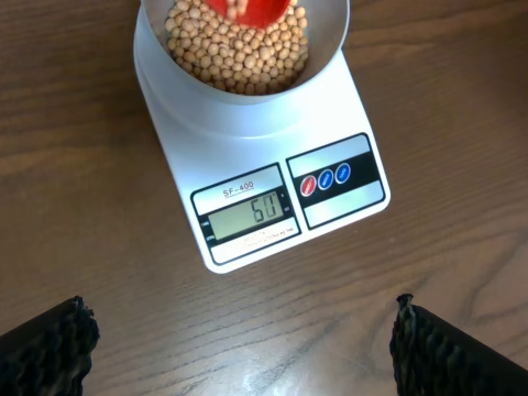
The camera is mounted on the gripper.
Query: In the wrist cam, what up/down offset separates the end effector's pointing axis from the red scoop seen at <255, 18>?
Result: Moving 75 millimeters up aligns it.
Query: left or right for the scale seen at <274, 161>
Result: The scale seen at <274, 161>? right.
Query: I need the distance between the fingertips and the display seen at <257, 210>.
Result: Looks like 164 millimeters.
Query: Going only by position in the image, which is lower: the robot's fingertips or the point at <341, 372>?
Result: The point at <341, 372> is lower in the image.
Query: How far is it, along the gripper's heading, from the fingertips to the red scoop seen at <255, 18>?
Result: It's 172 millimeters.
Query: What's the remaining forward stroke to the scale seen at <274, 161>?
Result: 173 millimeters from the fingertips.
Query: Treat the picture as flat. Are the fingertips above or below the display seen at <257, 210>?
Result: In the picture, the fingertips are below the display seen at <257, 210>.
